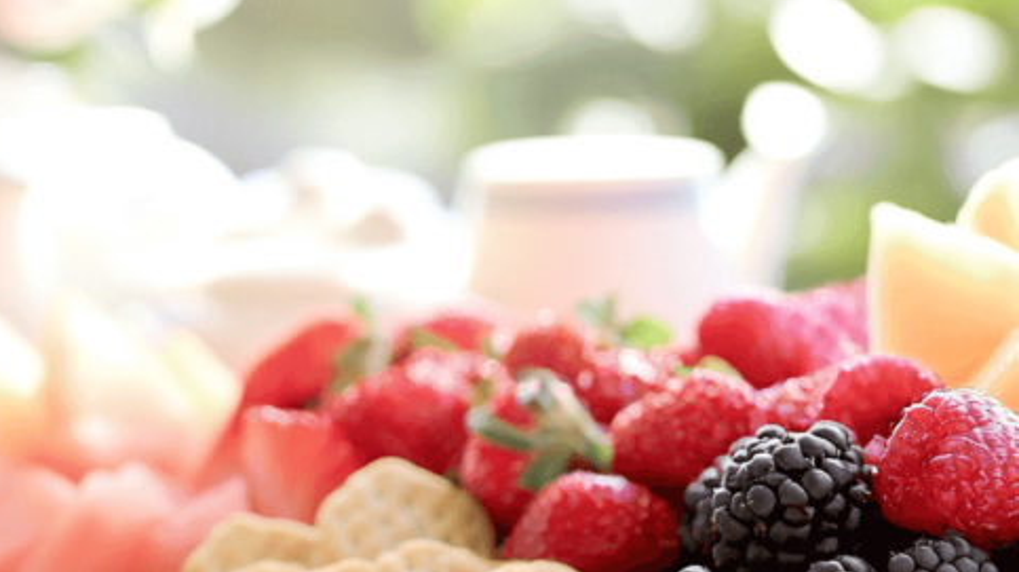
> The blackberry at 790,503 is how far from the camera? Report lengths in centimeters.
52.8 centimeters
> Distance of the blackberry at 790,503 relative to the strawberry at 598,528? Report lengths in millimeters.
58 millimeters
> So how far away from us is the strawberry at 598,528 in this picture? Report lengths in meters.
0.576 meters
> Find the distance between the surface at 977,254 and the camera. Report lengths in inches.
23.1 inches
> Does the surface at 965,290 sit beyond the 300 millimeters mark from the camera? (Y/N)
Y
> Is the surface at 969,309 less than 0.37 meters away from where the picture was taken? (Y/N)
N
